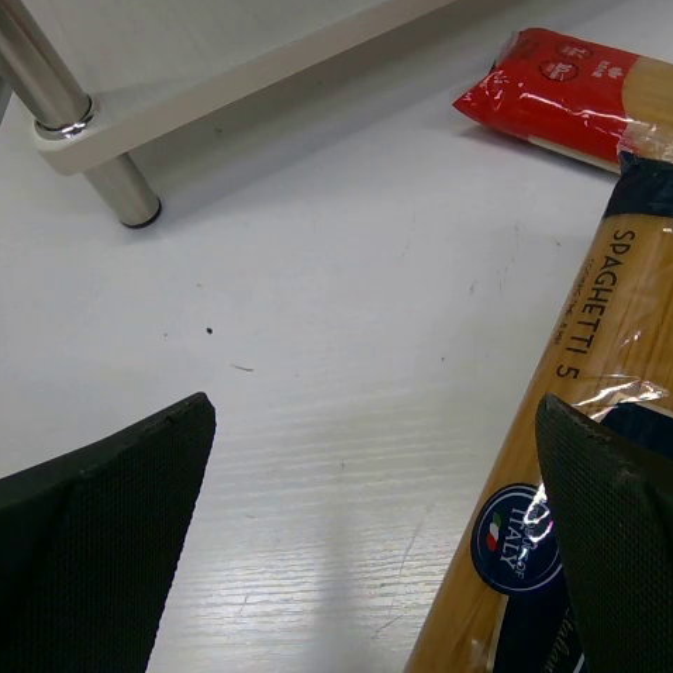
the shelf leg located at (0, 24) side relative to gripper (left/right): left
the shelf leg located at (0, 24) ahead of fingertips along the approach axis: 14.8 centimeters
